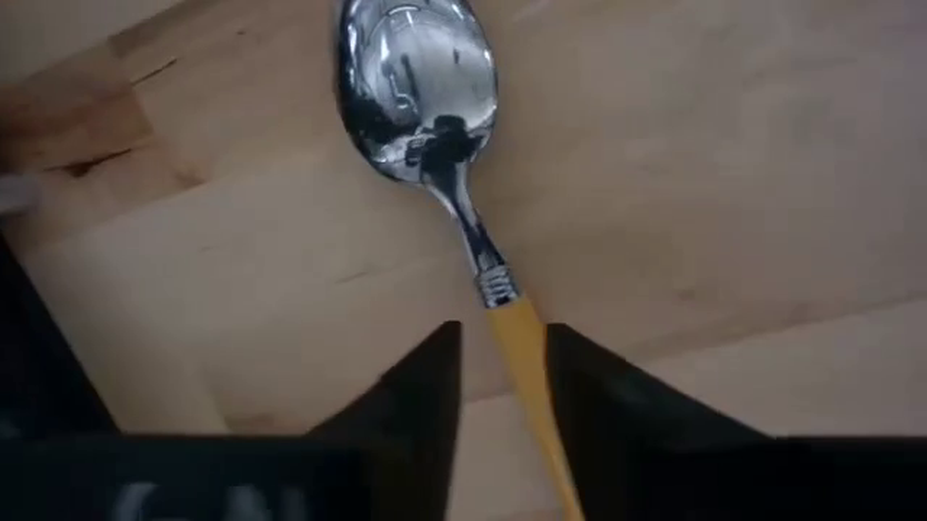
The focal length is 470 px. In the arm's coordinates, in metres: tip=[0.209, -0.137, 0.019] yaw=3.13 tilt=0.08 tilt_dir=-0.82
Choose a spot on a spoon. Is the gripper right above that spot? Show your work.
Spoon: at (413, 55)
Where the gripper would land: (507, 305)
Error right in the picture ~ -0.025 m
Error up in the picture ~ 0.066 m
Picture right, in the arm's axes = (cos(yaw), sin(yaw)) = (cos(3.13), sin(3.13)) = (-1.000, 0.012)
Picture up, in the arm's axes = (-sin(yaw), cos(yaw)) = (-0.012, -1.000)
Move = error right * picture right + error up * picture up = -0.025 * (-1.000, 0.012) + 0.066 * (-0.012, -1.000) = (0.024, -0.066) m
Target = tip + move = (0.209, -0.137) + (0.024, -0.066) = (0.233, -0.203) m
Length of the move = sqrt(0.024**2 + (-0.066)**2) = 0.070 m
Lined up (within 0.02 m)? 0.070 >= 0.02, so no
